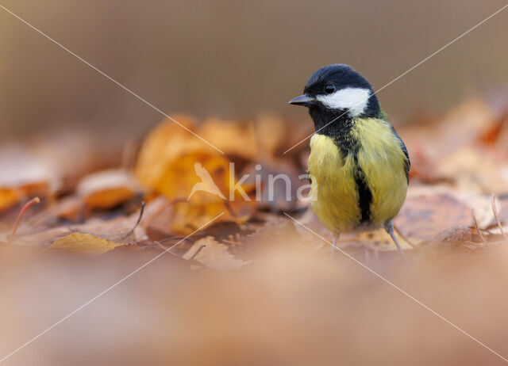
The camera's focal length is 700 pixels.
1. how wide the bird near x=352, y=154 is (cm)? Number only.
4.3
2. Estimate the distance from the camera to the bird near x=352, y=154. I need it in cm. Number only.
29.9
3. Please report the distance between the lens and the dry curled leaf near x=84, y=244. I need it in cm. Number only.
26.1
